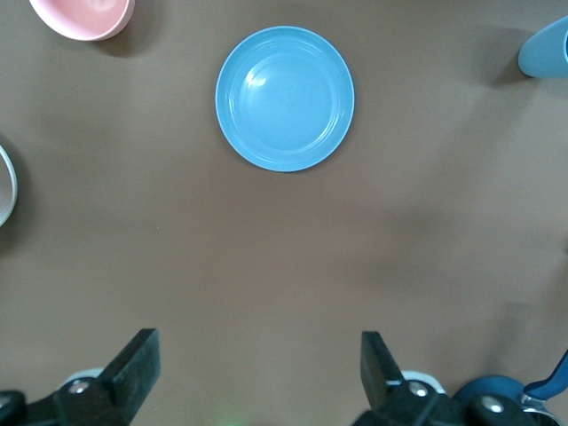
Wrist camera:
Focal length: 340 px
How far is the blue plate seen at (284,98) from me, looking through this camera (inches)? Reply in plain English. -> The blue plate seen at (284,98) appears at a camera distance of 20.0 in.
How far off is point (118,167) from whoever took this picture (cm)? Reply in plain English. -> Looking through the camera, point (118,167) is about 54.5 cm away.
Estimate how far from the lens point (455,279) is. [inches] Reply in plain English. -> Along the camera's viewing axis, point (455,279) is 22.8 in out.
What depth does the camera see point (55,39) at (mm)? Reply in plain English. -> From the viewpoint of this photo, point (55,39) is 499 mm away.
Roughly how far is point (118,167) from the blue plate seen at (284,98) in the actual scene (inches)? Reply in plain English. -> The vector from point (118,167) to the blue plate seen at (284,98) has a length of 11.2 in.
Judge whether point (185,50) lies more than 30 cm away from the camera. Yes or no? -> Yes.
